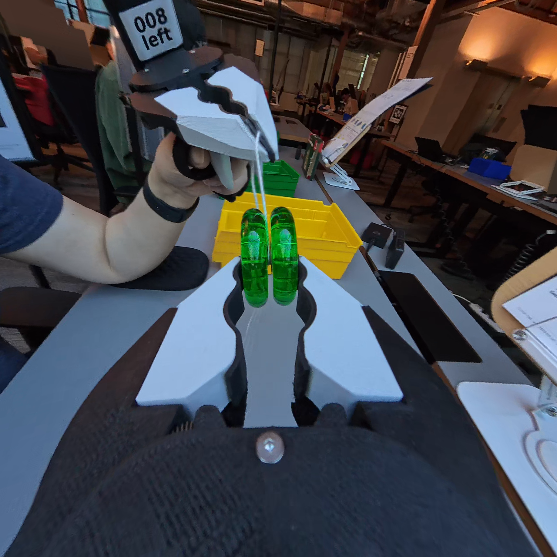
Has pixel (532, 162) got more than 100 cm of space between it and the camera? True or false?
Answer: True
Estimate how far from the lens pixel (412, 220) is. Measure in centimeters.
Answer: That's 304.7 cm.
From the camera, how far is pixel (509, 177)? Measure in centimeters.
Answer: The camera is 175.2 cm from pixel (509, 177).
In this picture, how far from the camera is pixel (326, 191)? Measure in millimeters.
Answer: Pixel (326, 191) sits about 1089 mm away.
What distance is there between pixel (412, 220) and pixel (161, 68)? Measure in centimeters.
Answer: Straight line: 340.9 cm.
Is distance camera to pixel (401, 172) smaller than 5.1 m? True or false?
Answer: True
